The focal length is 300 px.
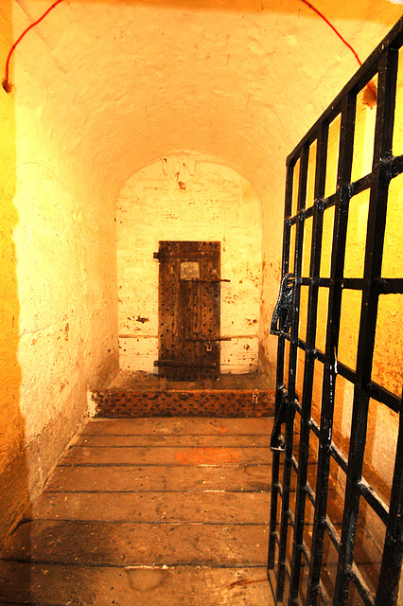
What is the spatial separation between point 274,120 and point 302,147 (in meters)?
1.80

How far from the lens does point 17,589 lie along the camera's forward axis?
143 cm

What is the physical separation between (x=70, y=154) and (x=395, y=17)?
2.34 m

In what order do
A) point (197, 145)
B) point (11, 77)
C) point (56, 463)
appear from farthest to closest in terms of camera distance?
1. point (197, 145)
2. point (56, 463)
3. point (11, 77)

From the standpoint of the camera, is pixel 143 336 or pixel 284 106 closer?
pixel 284 106

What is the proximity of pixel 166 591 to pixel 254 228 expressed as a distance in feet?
12.8

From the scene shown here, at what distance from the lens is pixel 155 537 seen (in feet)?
5.59

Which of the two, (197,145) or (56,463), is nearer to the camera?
(56,463)

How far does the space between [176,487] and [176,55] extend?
3103mm

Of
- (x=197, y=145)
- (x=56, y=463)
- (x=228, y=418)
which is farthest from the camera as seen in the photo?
(x=197, y=145)

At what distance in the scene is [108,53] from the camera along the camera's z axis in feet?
6.73

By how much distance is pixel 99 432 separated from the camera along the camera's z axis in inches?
107

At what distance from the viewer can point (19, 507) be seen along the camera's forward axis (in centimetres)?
178

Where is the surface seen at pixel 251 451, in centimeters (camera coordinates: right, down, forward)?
(41, 121, 246)

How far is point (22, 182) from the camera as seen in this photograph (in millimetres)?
1858

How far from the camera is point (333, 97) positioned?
1915 millimetres

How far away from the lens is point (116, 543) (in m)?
1.66

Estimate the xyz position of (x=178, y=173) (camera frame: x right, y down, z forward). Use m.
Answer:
(-0.33, -1.81, 4.22)

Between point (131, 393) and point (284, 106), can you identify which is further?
point (131, 393)

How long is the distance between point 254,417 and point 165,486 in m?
1.18

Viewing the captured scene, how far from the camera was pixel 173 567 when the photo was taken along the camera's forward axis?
5.07 ft

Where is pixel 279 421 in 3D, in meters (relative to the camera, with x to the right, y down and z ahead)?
(0.33, 0.50, 1.28)

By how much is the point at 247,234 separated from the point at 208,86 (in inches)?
79.3
